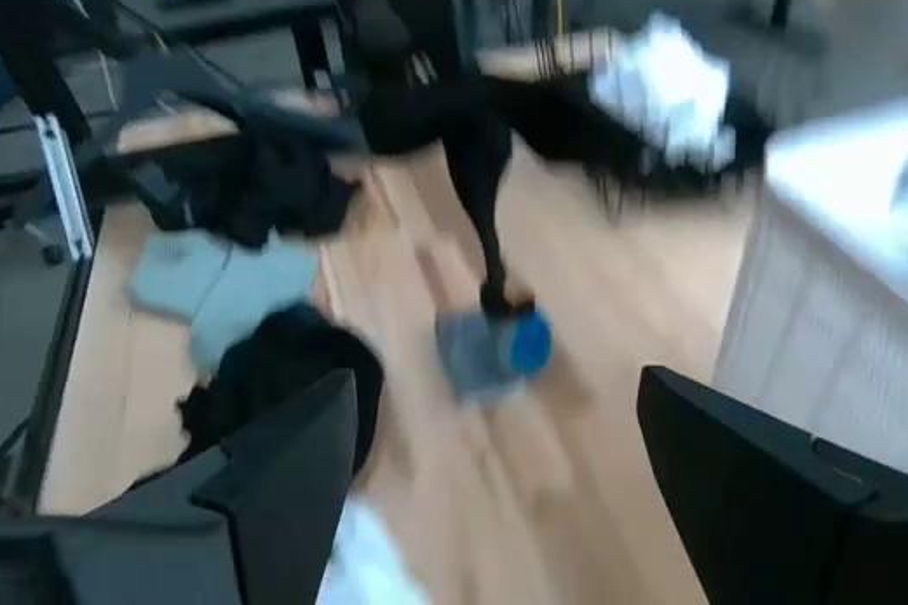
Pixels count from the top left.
How far forward must the end effector still travel before its fingertips draw level with the white laundry basket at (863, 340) in centimeters?
11.4
Test item: indicate whether the white laundry basket is located left or right of the gripper.
right
